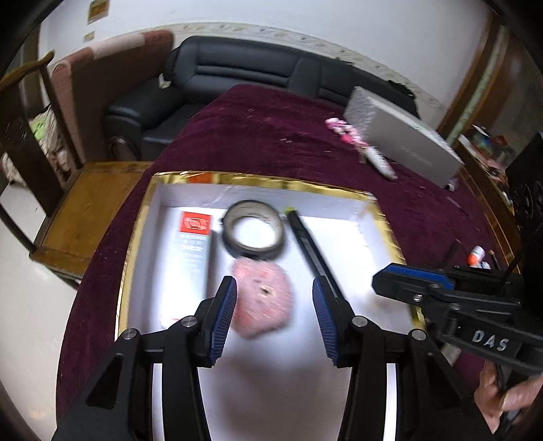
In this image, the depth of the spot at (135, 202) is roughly 18.2 cm.
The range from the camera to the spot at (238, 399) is 10.8 cm.
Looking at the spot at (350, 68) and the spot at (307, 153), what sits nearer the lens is the spot at (307, 153).
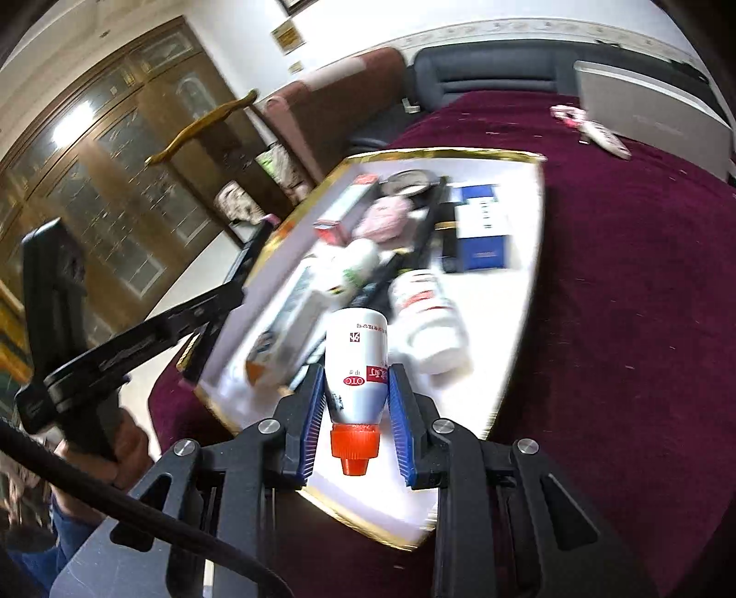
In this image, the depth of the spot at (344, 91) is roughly 112.1 cm.
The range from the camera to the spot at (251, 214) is 204.4 cm.
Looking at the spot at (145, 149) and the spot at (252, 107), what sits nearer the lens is the spot at (252, 107).
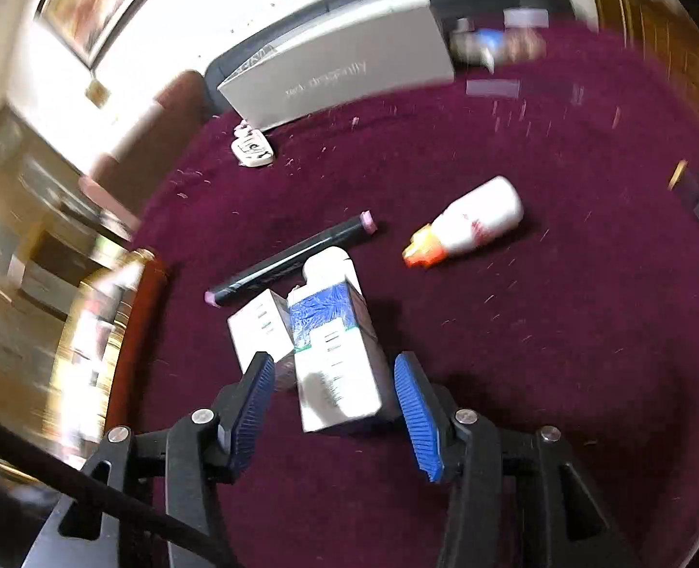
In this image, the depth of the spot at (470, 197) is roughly 14.8 cm.
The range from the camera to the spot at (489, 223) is 13.7 cm.
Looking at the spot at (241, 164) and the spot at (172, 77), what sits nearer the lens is the spot at (241, 164).
